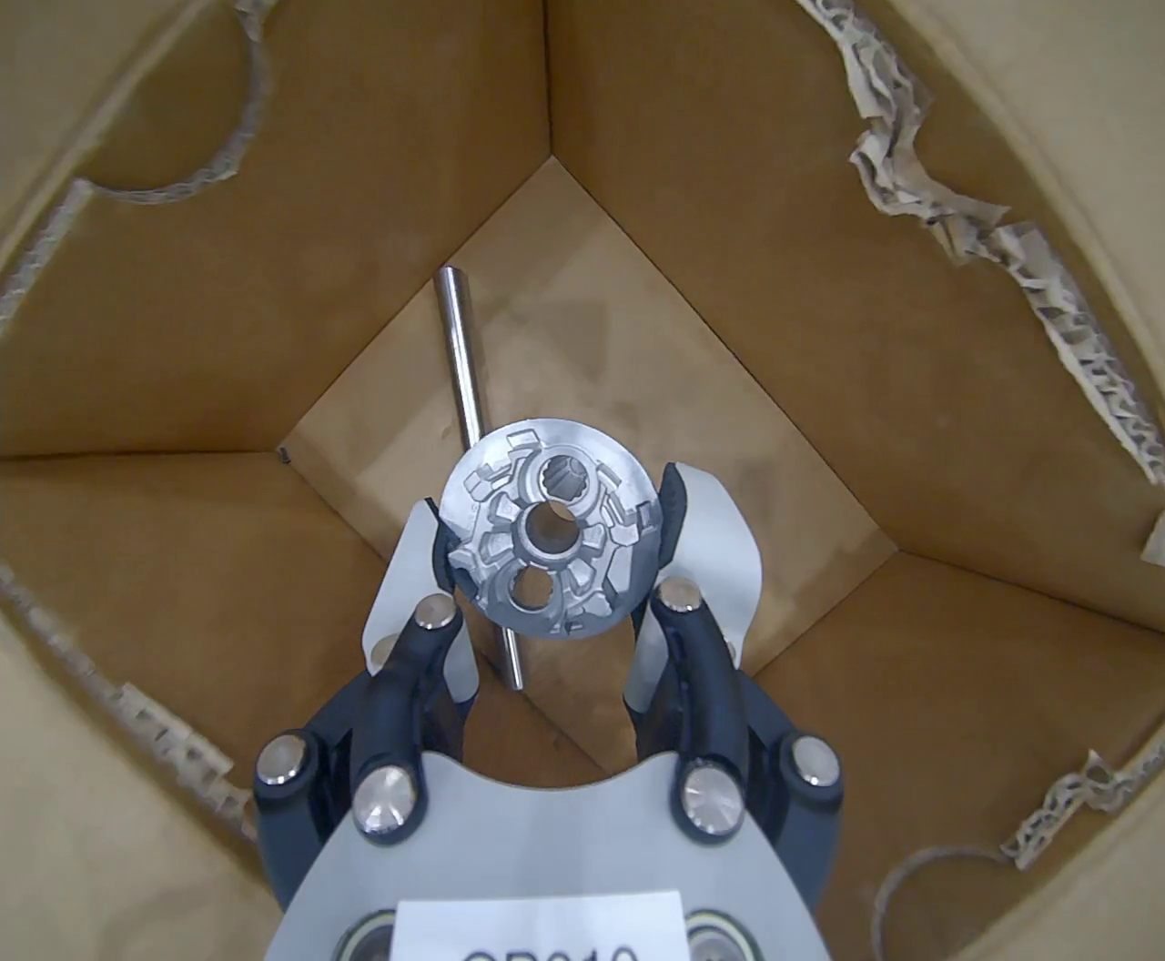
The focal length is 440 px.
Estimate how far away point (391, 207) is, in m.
0.161
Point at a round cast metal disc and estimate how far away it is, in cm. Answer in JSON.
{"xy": [511, 572], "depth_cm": 11.4}
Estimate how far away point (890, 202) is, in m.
0.097
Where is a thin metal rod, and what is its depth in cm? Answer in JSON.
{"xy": [459, 348], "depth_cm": 22.5}
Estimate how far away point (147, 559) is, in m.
0.140
